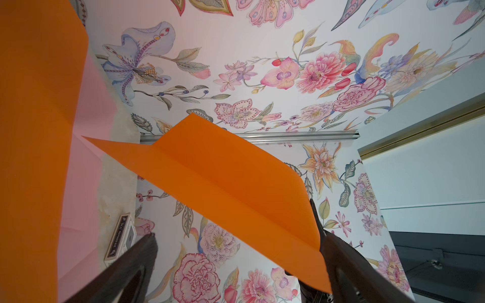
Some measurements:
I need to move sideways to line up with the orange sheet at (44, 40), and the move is 19.1 centimetres left.
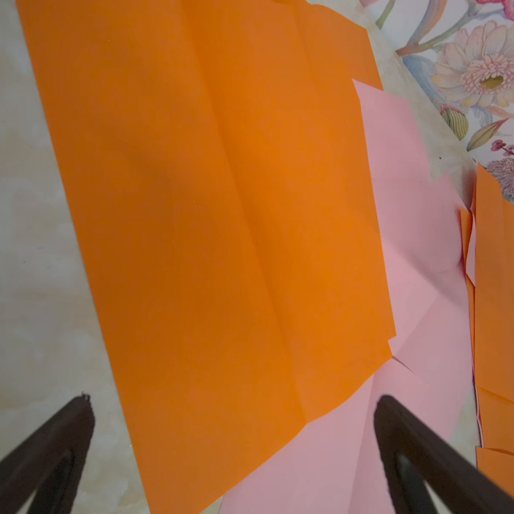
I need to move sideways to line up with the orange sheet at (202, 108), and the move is 2.2 centimetres left.
